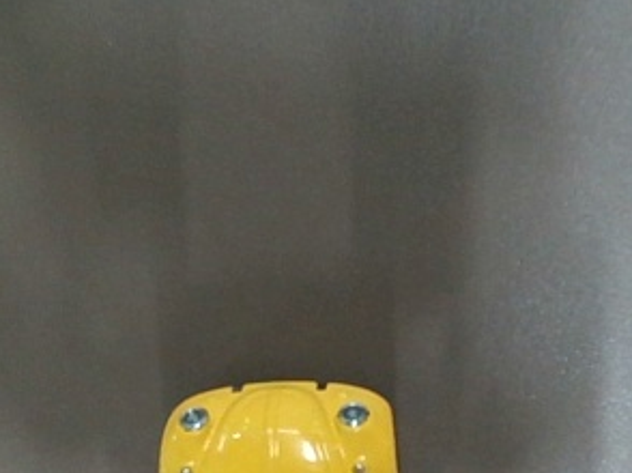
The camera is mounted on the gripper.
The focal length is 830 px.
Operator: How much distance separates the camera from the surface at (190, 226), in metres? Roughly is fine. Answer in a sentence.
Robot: The depth of the surface at (190, 226) is 0.17 m.
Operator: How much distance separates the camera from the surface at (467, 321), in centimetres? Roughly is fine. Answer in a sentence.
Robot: The distance between the lens and the surface at (467, 321) is 16 cm.
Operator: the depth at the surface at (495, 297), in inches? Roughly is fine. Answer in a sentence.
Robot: Looking through the camera, the surface at (495, 297) is about 6 in away.
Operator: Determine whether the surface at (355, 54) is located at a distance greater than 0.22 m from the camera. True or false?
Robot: False.
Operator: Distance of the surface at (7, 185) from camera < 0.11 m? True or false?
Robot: False.
